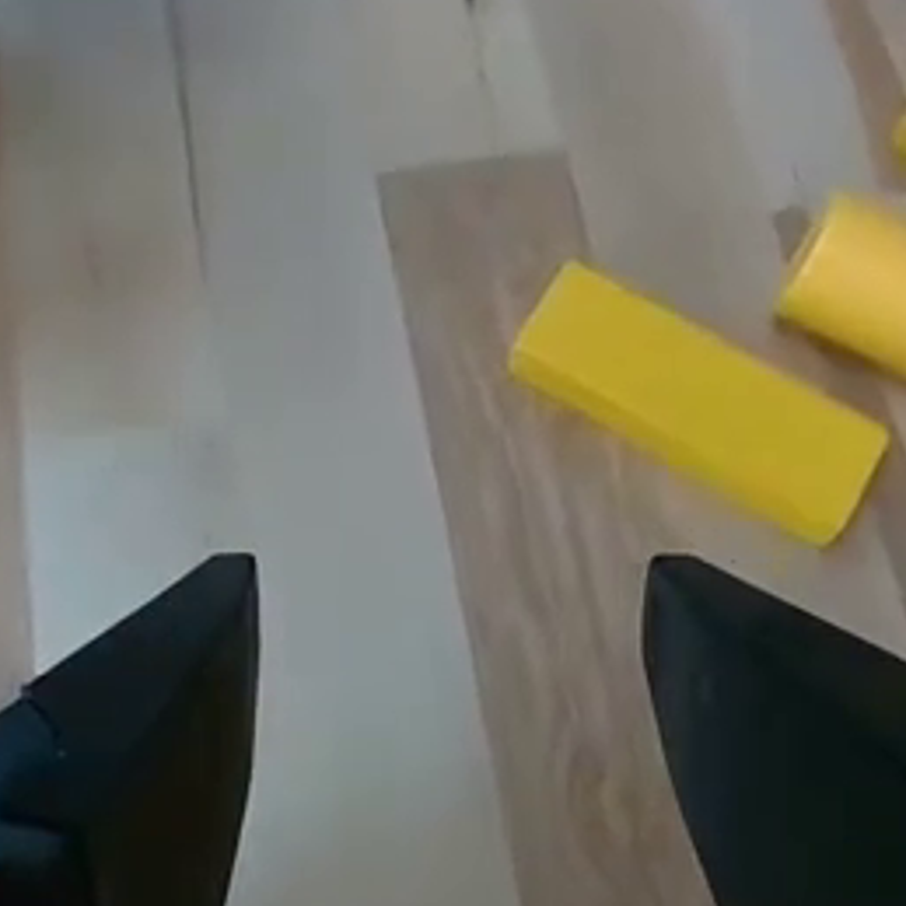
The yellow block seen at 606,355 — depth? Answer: 23.6 centimetres
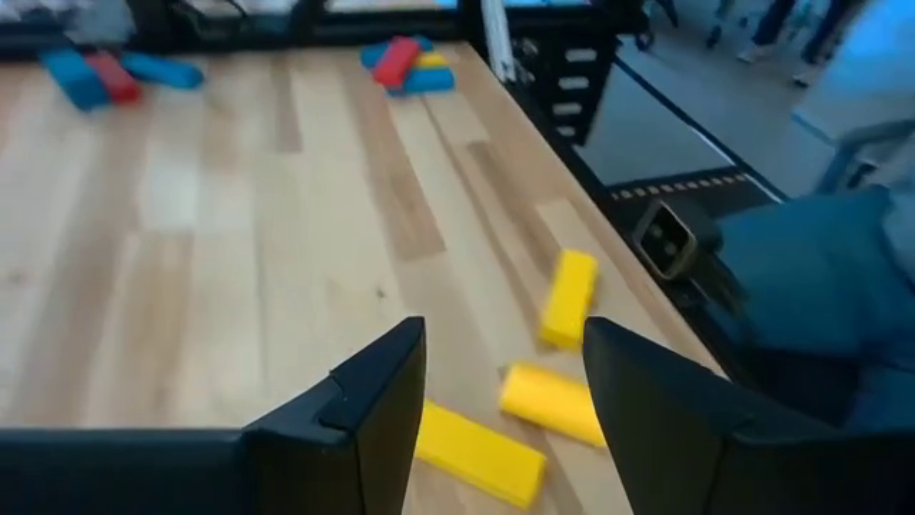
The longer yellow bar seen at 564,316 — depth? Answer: 29.4 centimetres
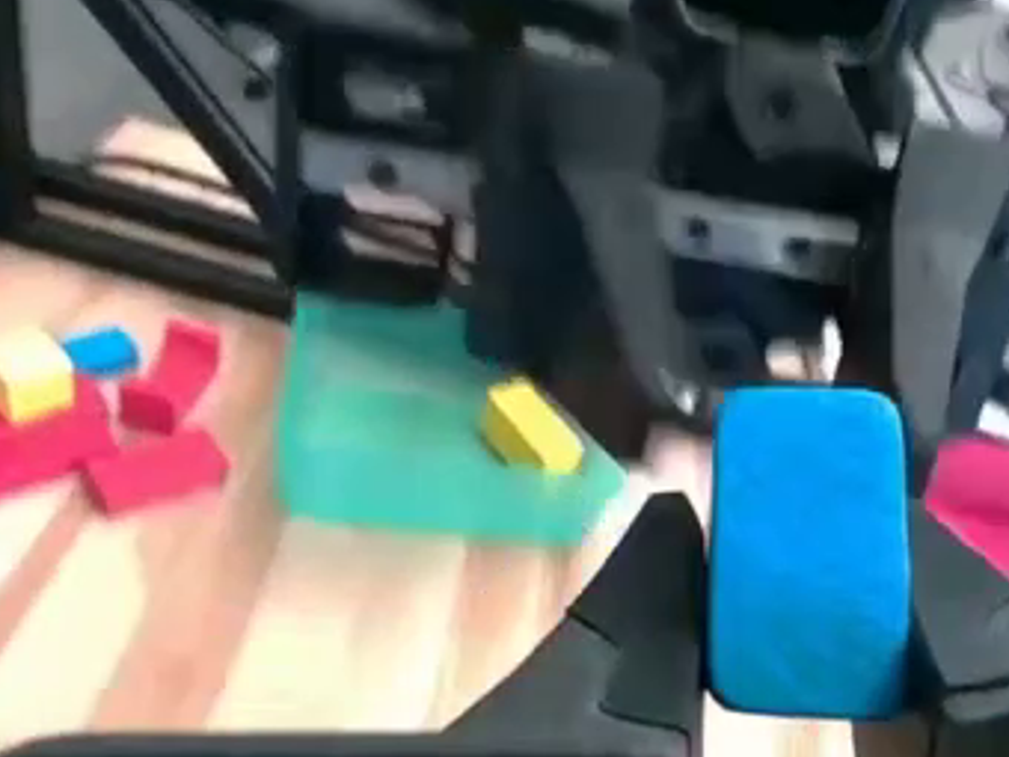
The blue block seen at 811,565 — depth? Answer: 7.6 centimetres
